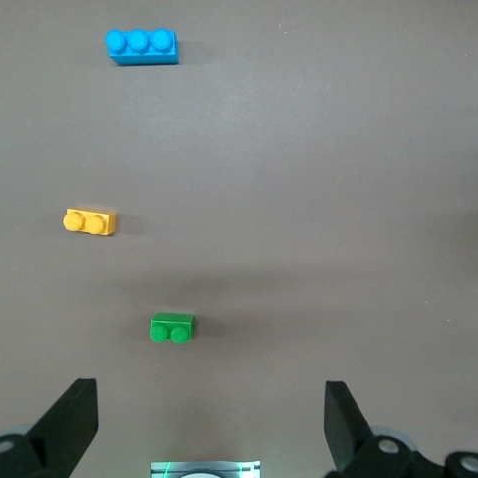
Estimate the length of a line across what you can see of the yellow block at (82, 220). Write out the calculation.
Physical size ≈ 7.3 cm
Edge pixels: (63, 219), (114, 224)
Apparent size = sqrt((114 - 63)^2 + (224 - 219)^2) = 51 px
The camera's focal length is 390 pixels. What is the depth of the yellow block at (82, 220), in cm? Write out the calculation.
Depth = focal length * physical size / apparent size = 390 * 7.3 / 51 = 55.8 cm
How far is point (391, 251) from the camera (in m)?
0.631
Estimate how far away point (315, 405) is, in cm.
67.7
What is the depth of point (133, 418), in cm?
67.5
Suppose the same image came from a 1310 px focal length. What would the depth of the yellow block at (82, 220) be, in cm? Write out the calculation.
Depth = focal length * physical size / apparent size = 1310 * 7.3 / 51 = 187.5 cm
